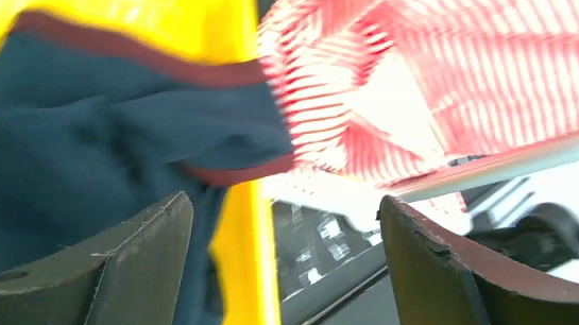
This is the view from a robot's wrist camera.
**Question:** If an object sitting exactly at the photo's centre swapped places with the navy cloth at (101, 129), which way would that object move, left or right?
**Answer:** left

**Question:** If the hand sits mid-frame, which side of it, right or left, has more room to spare because of the navy cloth at (101, 129)?
**Answer:** right

